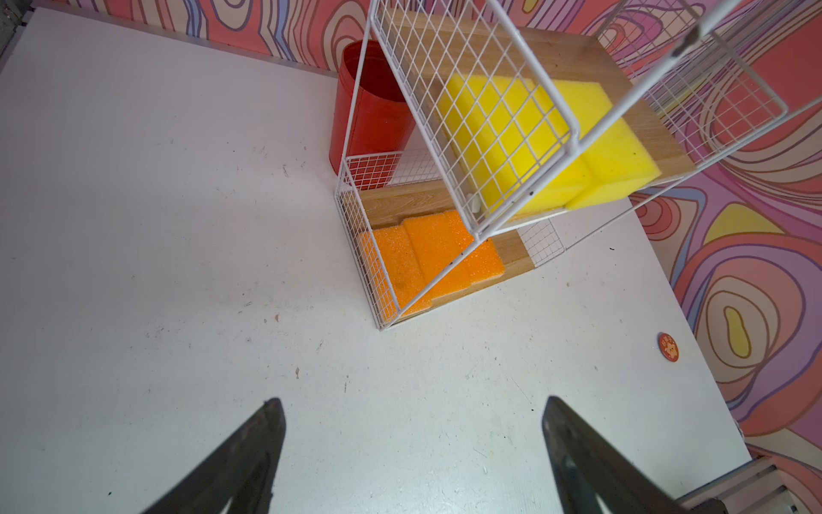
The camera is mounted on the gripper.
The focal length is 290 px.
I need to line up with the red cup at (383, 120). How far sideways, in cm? 3.1 centimetres to the left
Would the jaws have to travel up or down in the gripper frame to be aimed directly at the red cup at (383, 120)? up
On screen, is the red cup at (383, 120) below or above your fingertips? above
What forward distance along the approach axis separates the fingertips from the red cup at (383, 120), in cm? 31.3 centimetres
